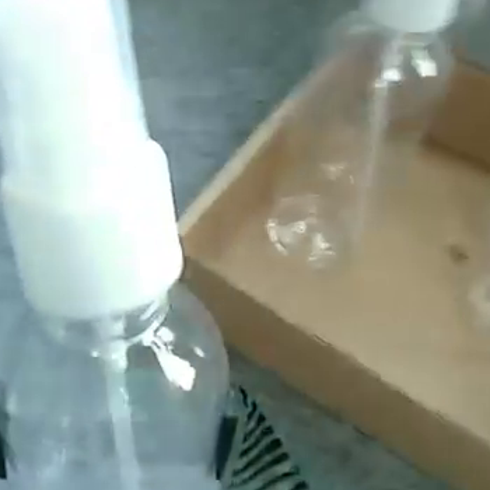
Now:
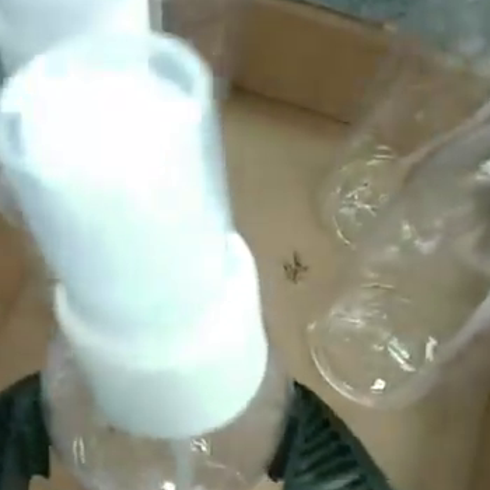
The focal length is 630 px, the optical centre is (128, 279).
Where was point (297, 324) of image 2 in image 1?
[452, 300]
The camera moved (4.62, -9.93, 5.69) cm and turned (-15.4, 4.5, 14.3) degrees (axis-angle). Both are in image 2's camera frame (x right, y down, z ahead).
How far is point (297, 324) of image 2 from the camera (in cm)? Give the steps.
Match in image 1: (452, 300)
Lens distortion: small
With the camera's turn undone = (452, 300) rotated by (15.4, -4.5, -14.3) degrees = (379, 55)
Shift in y = 55 − 324 = -269 px
Pixels from centre = 55 − 279 = -224 px
Depth = (focal length × move down − pixels from centre × move ahead) / shift = (630 × (-9.93) − (-224) × 5.69) / (-269) = (-6255.9 − (-1274.56)) / (-269) = -4981.34 / (-269) = 18.5 cm
